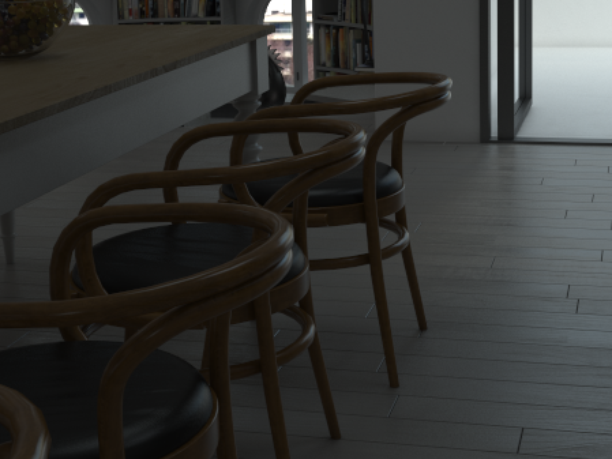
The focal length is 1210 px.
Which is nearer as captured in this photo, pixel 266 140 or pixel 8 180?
pixel 8 180

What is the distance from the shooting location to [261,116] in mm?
2848

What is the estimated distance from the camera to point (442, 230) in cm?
435

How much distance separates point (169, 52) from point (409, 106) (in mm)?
677

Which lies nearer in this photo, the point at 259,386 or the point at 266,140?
the point at 259,386

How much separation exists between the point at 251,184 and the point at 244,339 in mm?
541

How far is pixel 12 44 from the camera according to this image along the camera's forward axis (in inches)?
116

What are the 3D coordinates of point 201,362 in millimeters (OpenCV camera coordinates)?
(-271, 343, 3200)

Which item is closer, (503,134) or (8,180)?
(8,180)

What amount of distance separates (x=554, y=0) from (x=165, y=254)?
7560 millimetres

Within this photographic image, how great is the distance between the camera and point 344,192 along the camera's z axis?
2.93 m

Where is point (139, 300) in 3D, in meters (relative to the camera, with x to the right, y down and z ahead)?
(-0.20, 0.08, 1.45)

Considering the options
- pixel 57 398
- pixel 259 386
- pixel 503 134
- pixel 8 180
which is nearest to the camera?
pixel 57 398

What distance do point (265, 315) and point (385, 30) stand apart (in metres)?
3.78

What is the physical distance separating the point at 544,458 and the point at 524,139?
341 centimetres

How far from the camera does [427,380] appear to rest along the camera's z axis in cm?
303

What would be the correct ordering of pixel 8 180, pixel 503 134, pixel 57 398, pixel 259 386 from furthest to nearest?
pixel 503 134, pixel 259 386, pixel 8 180, pixel 57 398

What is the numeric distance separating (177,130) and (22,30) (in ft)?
11.6

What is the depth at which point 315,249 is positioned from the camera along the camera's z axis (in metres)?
4.17

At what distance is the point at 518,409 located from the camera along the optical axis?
9.34 feet

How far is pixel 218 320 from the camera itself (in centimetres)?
186

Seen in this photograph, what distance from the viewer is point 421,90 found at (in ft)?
9.37

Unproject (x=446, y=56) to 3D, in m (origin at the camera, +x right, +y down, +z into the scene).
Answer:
(0.68, -0.84, 5.81)
